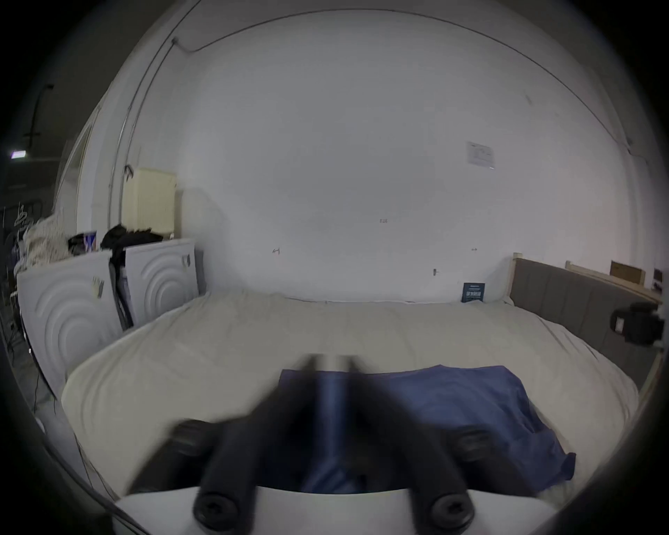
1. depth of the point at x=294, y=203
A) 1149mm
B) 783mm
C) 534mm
A) 1149mm
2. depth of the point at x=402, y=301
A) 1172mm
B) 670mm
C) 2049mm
A) 1172mm
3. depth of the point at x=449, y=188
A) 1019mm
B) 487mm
A) 1019mm
